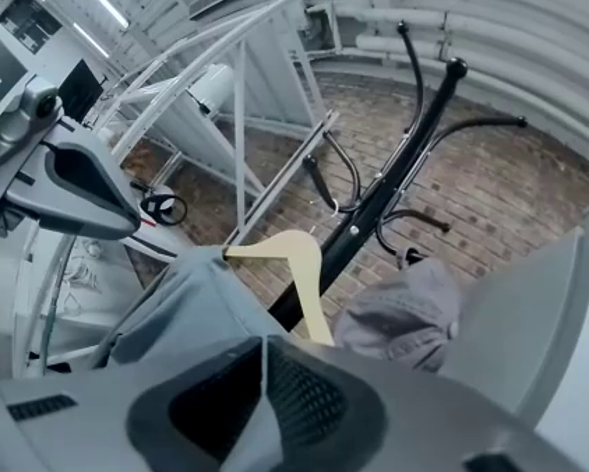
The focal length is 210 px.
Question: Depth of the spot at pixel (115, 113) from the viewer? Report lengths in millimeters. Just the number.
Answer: 878

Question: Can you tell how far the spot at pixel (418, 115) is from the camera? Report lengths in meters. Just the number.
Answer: 0.321

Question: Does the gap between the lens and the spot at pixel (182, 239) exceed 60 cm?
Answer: Yep.

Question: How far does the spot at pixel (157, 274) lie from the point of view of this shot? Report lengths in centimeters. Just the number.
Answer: 110.9

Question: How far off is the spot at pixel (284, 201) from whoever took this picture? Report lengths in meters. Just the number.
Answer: 1.016

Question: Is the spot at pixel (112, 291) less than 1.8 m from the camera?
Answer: Yep.

